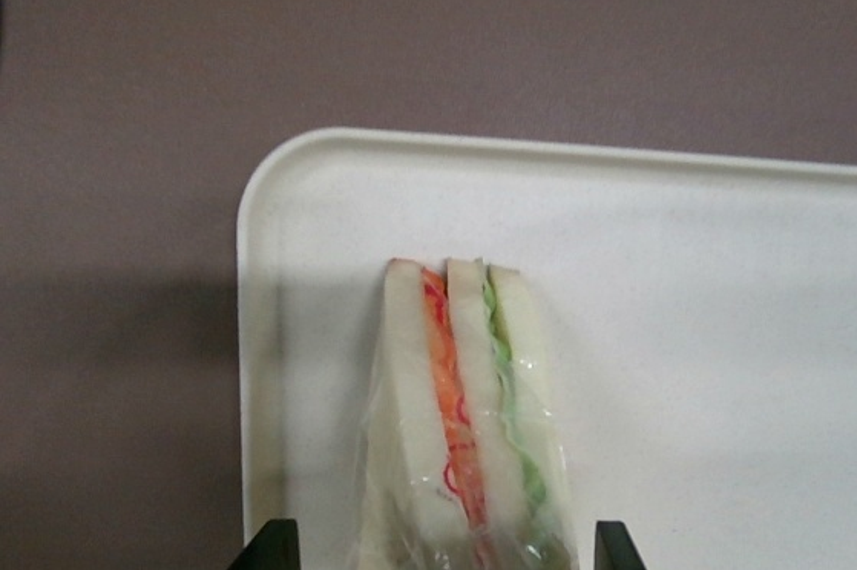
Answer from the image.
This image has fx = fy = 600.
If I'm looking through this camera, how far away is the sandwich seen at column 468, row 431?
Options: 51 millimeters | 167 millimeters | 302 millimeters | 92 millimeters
167 millimeters
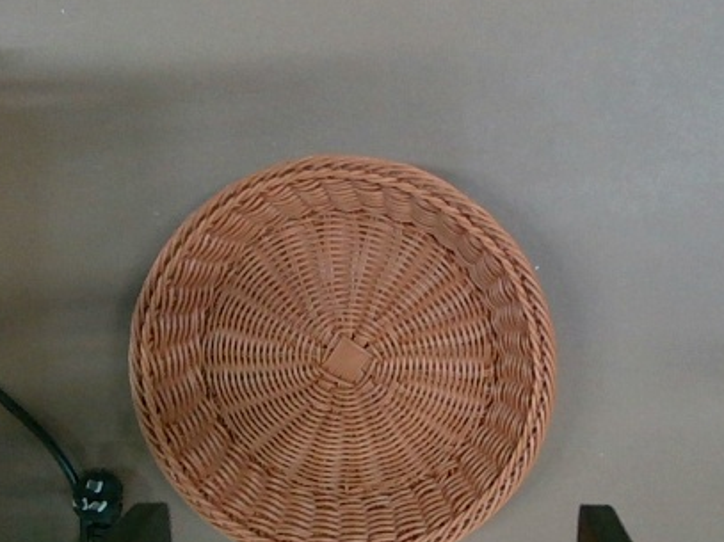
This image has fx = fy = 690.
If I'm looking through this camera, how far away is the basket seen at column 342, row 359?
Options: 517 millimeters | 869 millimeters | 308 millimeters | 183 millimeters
517 millimeters
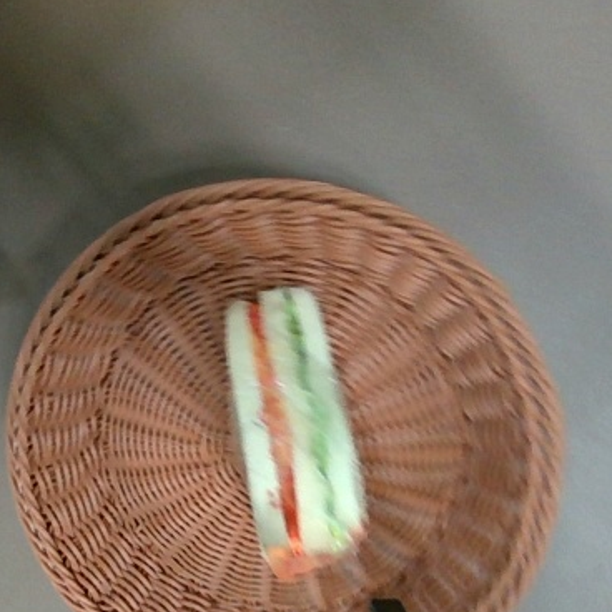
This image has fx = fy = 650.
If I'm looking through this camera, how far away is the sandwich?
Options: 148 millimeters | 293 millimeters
293 millimeters
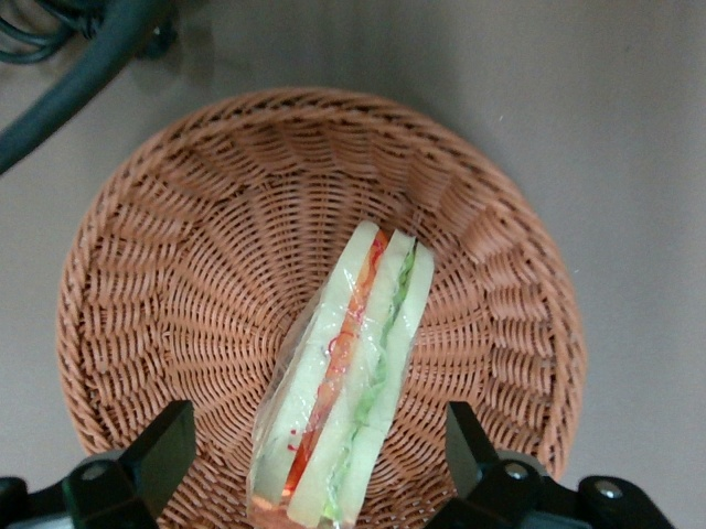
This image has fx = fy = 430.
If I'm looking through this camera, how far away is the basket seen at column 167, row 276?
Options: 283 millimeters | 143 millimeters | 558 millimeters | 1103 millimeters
283 millimeters
